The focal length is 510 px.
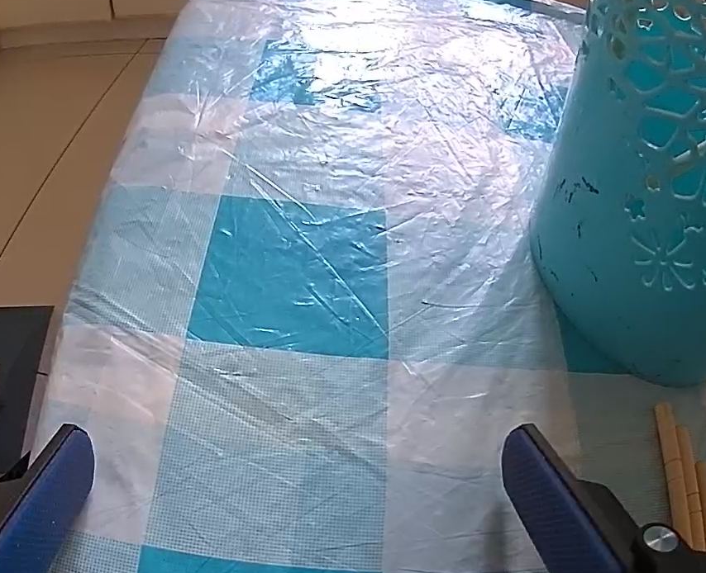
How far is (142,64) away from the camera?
96.1cm

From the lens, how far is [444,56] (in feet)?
0.78

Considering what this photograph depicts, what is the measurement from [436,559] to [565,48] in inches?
11.32

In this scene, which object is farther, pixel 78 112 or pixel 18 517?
pixel 78 112

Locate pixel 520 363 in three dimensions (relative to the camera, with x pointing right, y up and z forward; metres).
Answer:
(0.049, -0.022, 0.141)

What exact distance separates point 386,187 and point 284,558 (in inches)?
4.88

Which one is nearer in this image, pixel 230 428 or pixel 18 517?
pixel 18 517

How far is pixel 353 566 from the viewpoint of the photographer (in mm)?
103

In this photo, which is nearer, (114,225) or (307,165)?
(114,225)

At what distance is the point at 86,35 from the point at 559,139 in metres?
1.24

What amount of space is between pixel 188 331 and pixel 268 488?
0.05 meters

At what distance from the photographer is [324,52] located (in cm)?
22.6

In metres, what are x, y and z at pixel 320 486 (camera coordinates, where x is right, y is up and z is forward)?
(-0.007, -0.047, 0.114)

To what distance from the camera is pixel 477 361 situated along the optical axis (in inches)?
5.52

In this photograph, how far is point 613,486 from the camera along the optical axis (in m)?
0.12

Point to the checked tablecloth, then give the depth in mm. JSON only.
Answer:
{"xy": [283, 278], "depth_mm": 148}

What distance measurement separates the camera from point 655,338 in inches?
5.07

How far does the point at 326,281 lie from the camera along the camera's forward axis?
5.90 inches
